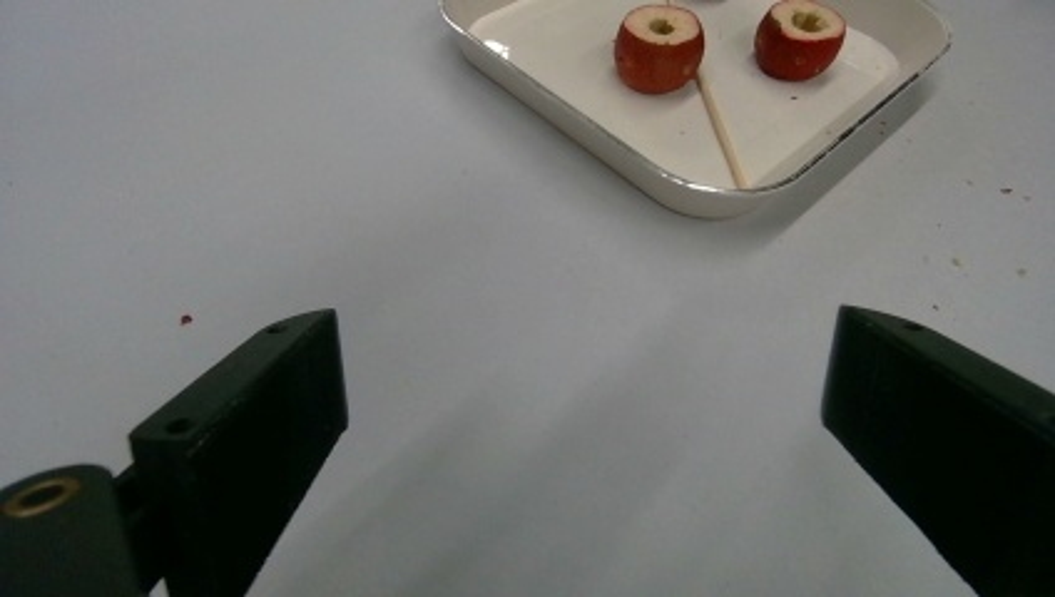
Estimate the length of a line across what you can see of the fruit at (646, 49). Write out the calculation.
True size ≈ 3.0 cm
Opposite edges: (615, 49), (702, 49)
Apparent size = 702 - 615 = 87 px
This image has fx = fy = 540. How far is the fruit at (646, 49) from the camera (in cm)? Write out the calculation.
Depth = focal length · true size / apparent size = 540 · 3.0 / 87 = 18.6 cm
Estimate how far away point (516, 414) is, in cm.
13.2
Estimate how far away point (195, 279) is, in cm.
15.1
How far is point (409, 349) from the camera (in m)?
0.141
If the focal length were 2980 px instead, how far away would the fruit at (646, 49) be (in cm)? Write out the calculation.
Depth = focal length · true size / apparent size = 2980 · 3.0 / 87 = 102.8 cm
